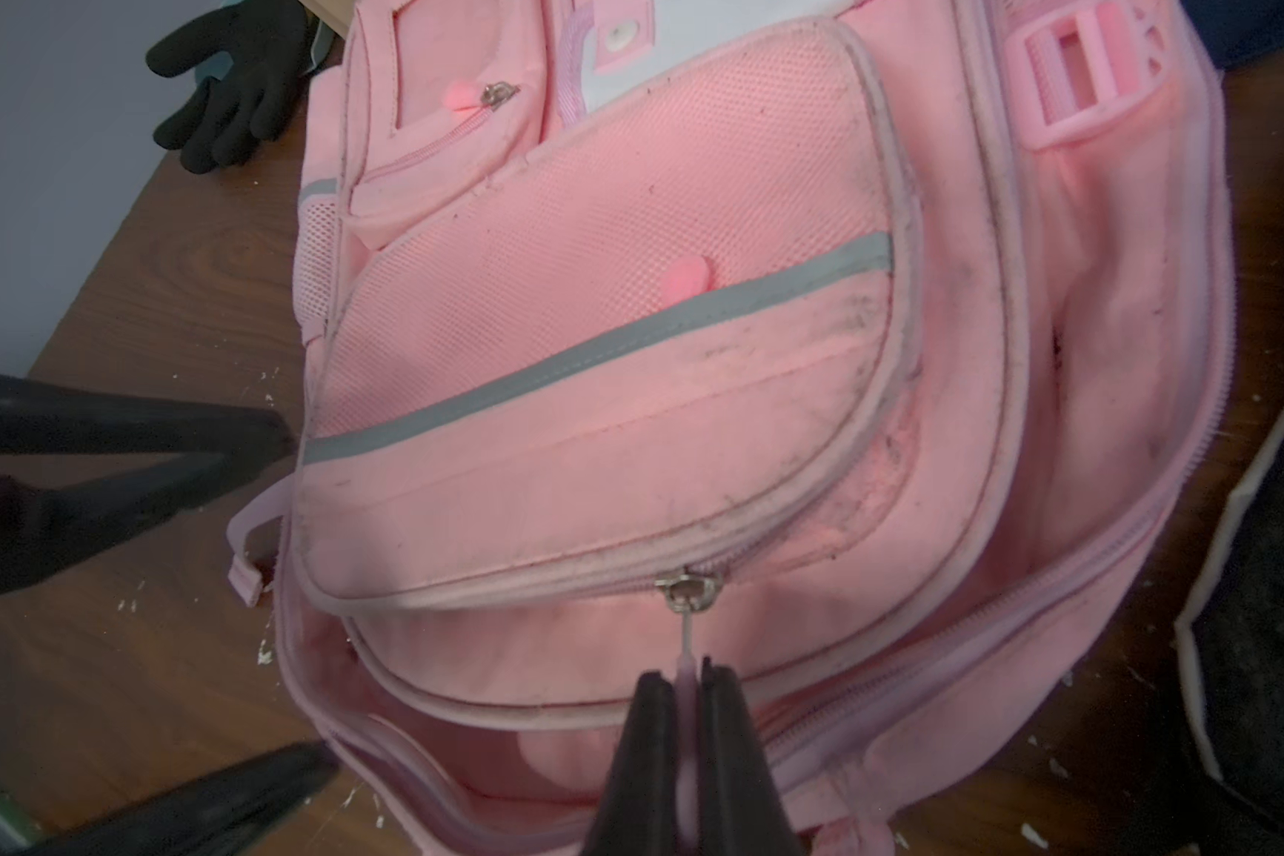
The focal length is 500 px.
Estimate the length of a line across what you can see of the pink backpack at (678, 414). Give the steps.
True size: about 27.3 cm
Edge pixels: (308, 414), (1219, 414)
Size in pixels = 1219 - 308 = 911 px
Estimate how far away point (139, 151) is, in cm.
49.0
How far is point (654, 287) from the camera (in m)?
0.127
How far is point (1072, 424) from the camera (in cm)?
13.3
